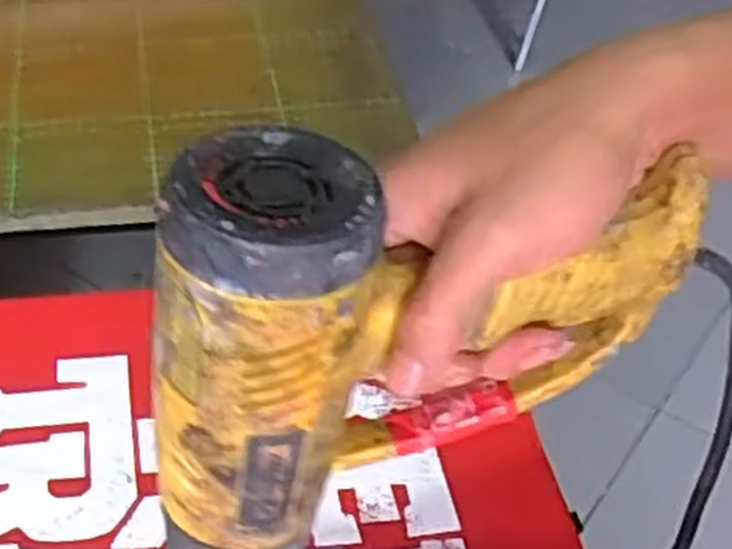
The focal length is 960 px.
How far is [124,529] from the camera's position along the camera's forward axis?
48.6 centimetres

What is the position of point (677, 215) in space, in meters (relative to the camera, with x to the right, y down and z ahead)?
(0.104, -0.018, 0.350)

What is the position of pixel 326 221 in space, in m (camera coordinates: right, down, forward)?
(-0.012, -0.015, 0.292)

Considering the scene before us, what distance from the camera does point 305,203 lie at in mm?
298

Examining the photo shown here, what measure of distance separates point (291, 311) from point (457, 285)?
57 mm

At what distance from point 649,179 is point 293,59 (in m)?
0.520

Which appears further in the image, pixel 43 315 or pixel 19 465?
pixel 43 315

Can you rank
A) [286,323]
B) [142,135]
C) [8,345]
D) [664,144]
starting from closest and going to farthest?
1. [286,323]
2. [664,144]
3. [8,345]
4. [142,135]

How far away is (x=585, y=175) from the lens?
320 mm

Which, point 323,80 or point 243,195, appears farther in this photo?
point 323,80

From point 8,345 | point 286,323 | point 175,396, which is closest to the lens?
point 286,323

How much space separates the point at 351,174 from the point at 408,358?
0.064m

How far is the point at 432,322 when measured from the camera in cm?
31.9

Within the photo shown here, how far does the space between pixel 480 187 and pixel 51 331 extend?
34.8 cm

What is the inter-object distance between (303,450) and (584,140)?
13.6 centimetres

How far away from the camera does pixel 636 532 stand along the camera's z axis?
5.179 feet

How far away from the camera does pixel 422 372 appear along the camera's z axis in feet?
1.071

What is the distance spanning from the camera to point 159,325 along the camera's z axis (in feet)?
1.037

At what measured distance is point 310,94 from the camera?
801 millimetres

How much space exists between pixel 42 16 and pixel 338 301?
0.666 metres

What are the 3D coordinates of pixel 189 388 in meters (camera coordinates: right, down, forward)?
(-0.059, 0.038, 0.313)

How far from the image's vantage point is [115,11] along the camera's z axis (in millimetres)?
859

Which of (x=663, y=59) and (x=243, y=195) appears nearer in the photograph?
(x=243, y=195)
